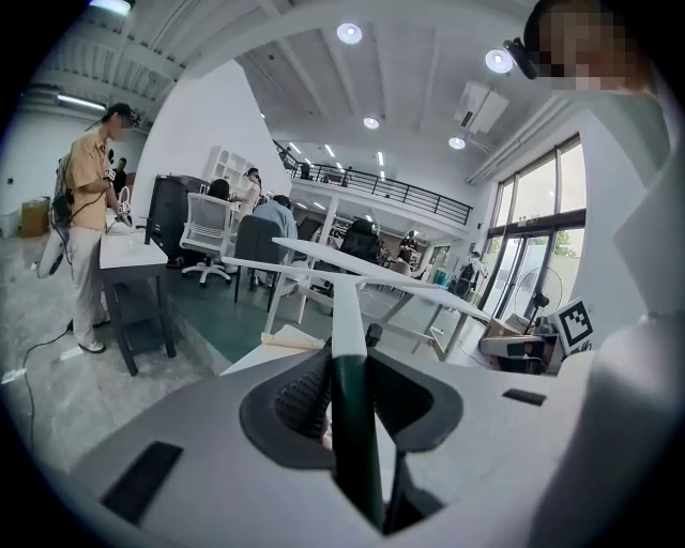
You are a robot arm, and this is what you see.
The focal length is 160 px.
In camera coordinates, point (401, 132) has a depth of 4.67 meters.
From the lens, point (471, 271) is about 3.98 meters away.
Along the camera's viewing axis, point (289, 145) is 7.00 meters out.
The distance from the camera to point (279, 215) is 1.34 meters.
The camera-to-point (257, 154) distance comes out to 2.94 meters.
